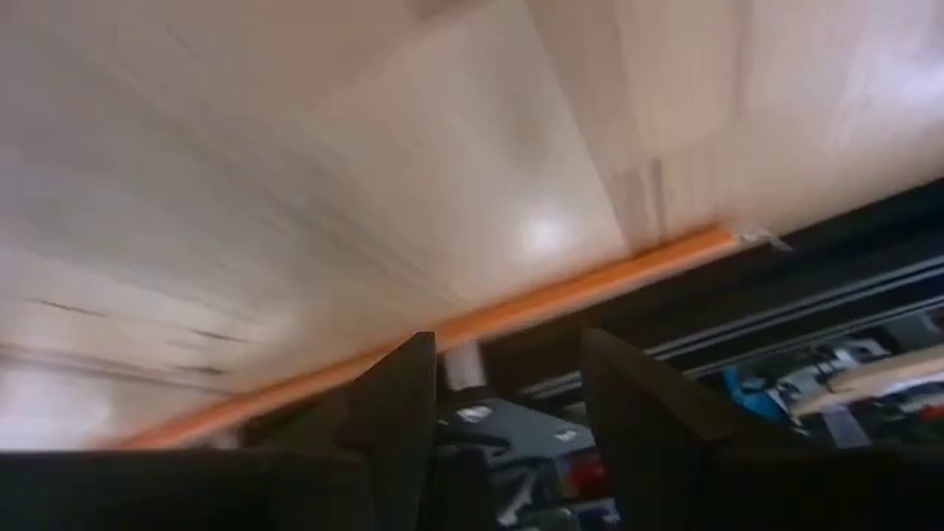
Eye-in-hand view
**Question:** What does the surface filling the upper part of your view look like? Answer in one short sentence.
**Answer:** It is a shiny, light-coloured wooden surface.

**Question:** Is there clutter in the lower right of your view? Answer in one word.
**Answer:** Yes

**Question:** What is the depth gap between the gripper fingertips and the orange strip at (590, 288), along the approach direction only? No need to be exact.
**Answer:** 4 cm.

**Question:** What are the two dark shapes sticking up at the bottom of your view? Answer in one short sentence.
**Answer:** They look like the fingers of my gripper.

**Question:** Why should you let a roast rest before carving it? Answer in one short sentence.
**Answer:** Resting helps the meat hold on to its juices when it's cut.

